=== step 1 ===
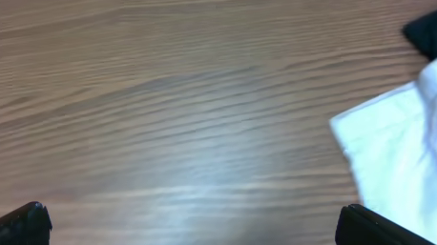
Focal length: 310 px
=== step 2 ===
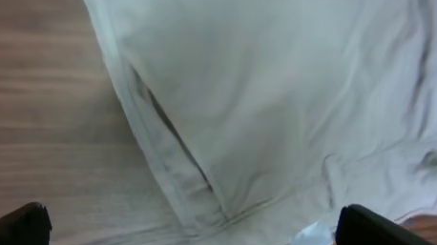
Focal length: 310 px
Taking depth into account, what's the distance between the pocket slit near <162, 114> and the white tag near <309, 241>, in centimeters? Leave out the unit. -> 17.7
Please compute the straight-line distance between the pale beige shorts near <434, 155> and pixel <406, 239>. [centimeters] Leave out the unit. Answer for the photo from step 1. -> 28.5
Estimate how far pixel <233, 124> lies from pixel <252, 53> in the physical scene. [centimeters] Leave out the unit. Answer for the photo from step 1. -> 8.7
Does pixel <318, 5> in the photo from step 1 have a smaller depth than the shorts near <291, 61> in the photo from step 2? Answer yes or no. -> No
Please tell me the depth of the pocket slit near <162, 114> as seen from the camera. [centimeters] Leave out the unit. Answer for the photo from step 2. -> 23.7
